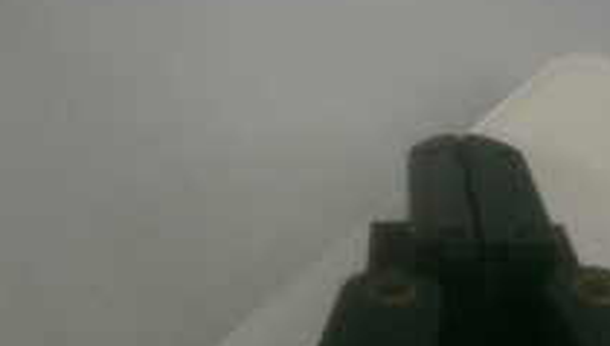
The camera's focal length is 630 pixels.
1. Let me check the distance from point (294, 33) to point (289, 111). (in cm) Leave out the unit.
1.9
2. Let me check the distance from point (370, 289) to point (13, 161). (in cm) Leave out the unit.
11.6
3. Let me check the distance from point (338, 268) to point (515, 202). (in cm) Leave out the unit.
4.1
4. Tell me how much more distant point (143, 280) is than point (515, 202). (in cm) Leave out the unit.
6.9
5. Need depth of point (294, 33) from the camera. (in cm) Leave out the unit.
15.3
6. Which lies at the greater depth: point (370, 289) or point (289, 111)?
point (289, 111)
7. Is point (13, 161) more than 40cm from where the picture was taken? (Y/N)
N
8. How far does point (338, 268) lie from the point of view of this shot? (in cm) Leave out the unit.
11.4
